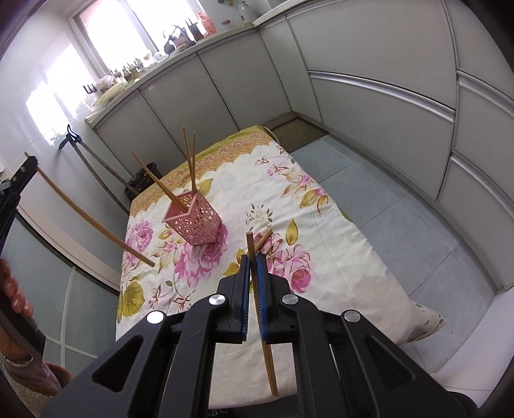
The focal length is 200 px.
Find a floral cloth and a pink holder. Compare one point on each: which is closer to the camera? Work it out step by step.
Floral cloth: pixel (257, 189), depth ≈ 47.1 cm
Pink holder: pixel (197, 225), depth ≈ 37.6 cm
Comparison: 37.6 < 47.1
Closer: pink holder
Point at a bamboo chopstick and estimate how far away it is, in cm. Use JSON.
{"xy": [164, 189], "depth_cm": 39.0}
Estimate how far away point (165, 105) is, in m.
0.981
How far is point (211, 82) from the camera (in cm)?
98.3
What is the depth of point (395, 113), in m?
0.444
